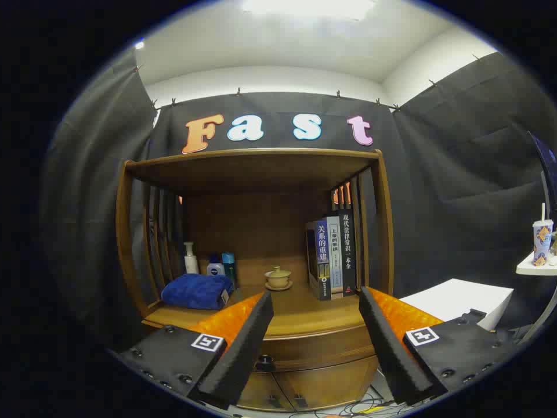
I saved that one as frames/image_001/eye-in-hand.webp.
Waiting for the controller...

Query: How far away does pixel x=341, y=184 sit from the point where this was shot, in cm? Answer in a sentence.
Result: I'd estimate 60 centimeters.
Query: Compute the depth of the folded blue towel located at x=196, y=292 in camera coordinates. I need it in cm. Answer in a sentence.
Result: The camera is 43 centimeters from the folded blue towel located at x=196, y=292.
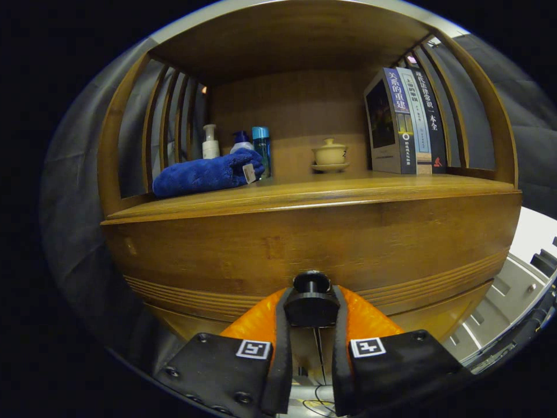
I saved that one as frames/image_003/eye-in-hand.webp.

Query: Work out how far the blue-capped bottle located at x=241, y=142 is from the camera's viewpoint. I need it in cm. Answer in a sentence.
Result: The depth is 45 centimeters.
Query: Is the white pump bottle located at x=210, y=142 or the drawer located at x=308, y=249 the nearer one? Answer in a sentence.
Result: The drawer sits closer.
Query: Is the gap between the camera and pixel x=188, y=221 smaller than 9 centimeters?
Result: no
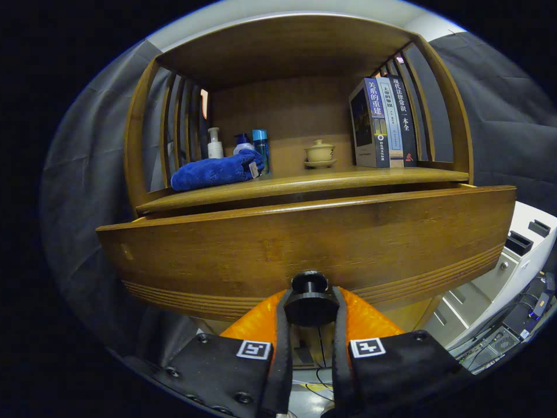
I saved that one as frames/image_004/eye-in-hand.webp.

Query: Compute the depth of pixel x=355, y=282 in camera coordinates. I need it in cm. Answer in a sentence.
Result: It's roughly 14 centimeters from the lens.
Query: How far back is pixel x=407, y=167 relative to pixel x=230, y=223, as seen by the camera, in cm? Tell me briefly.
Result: 18 centimeters.
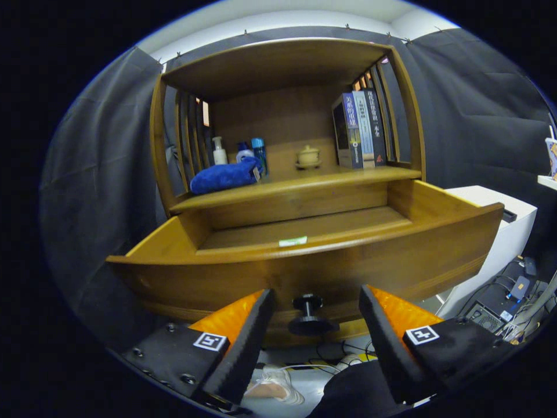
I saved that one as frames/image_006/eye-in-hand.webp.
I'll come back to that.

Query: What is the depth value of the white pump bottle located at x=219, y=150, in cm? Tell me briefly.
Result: Around 63 centimeters.
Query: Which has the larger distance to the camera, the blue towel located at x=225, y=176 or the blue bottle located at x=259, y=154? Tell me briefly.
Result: Farther: the blue bottle
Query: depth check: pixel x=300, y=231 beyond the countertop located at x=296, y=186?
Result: yes
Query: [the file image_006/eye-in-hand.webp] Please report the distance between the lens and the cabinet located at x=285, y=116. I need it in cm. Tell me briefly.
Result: 63 centimeters.
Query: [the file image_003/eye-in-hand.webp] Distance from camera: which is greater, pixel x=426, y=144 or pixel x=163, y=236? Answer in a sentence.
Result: Pixel x=426, y=144 is deeper.
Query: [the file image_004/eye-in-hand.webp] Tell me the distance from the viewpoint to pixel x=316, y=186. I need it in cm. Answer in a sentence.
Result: That's 22 centimeters.
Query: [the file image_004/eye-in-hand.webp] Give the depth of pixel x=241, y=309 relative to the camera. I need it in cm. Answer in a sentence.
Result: It's about 16 centimeters away.
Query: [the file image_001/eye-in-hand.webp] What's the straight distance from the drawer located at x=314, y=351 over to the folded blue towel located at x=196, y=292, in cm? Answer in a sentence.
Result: That's roughly 33 centimeters.
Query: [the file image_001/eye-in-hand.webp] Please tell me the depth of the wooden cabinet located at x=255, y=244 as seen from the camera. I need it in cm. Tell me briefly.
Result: Depth: 68 centimeters.
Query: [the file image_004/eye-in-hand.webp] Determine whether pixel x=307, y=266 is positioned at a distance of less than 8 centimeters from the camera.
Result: no
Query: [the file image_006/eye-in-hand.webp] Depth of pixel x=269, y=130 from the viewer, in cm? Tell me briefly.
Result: 65 centimeters.
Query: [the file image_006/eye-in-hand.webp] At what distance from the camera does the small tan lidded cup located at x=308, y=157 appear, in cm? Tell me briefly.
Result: Roughly 58 centimeters from the viewpoint.
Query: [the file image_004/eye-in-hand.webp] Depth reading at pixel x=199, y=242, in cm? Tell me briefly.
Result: Depth: 15 centimeters.
